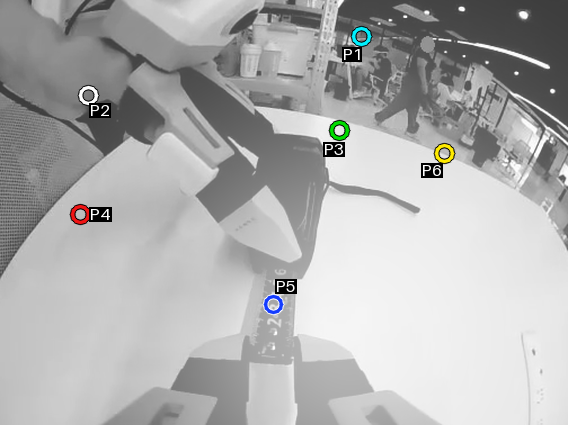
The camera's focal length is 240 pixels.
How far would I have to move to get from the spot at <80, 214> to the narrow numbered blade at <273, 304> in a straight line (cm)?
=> Close to 22.2 cm.
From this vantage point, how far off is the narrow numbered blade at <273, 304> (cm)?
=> I'd estimate 13.1 cm.
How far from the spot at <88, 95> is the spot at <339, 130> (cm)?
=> About 40.9 cm.
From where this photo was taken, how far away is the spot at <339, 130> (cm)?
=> About 42.2 cm.
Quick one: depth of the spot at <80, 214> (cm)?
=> Close to 18.5 cm.
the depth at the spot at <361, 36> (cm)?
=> Looks like 411.1 cm.
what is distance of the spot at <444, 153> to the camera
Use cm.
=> I'd say 275.0 cm.
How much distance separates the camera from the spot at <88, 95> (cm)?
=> Roughly 7.9 cm from the viewpoint.
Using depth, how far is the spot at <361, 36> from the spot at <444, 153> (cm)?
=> 346.9 cm or so.
